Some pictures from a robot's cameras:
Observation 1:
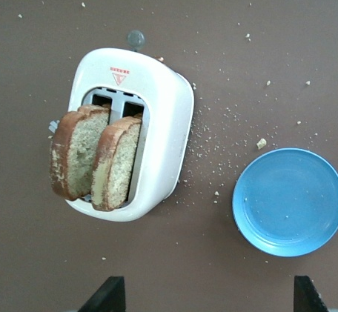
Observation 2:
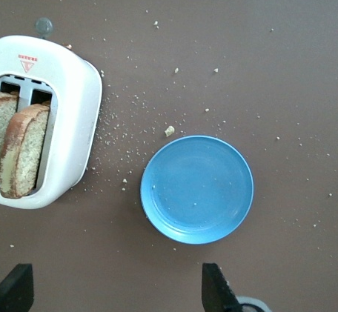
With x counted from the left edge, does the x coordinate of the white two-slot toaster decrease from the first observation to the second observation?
yes
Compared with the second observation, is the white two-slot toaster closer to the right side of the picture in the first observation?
yes
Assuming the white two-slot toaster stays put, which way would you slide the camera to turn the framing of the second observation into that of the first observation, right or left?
left
